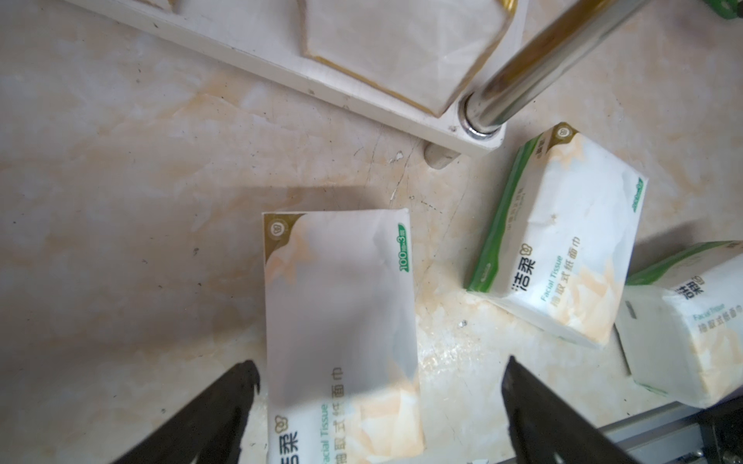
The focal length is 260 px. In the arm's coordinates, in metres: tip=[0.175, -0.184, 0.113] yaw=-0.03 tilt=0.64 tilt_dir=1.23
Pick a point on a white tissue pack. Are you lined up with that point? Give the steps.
White tissue pack: at (344, 397)
Where the gripper would land if it went straight down: (356, 340)
Error right in the image ≈ -0.006 m
Error up in the image ≈ -0.026 m
Image right, in the arm's axes = (cos(yaw), sin(yaw)) = (cos(-0.03), sin(-0.03)) = (1.000, -0.030)
Image up, in the arm's axes = (-sin(yaw), cos(yaw)) = (0.030, 1.000)
Move = error right × image right + error up × image up = -0.006 × (1.000, -0.030) + (-0.026) × (0.030, 1.000) = (-0.007, -0.026) m
New position = tip + move = (0.175, -0.184) + (-0.007, -0.026) = (0.168, -0.210) m
Distance to move = √((-0.007)² + (-0.026)²) = 0.027 m
Lined up (within 0.02 m)? 0.027 ≥ 0.02, so no
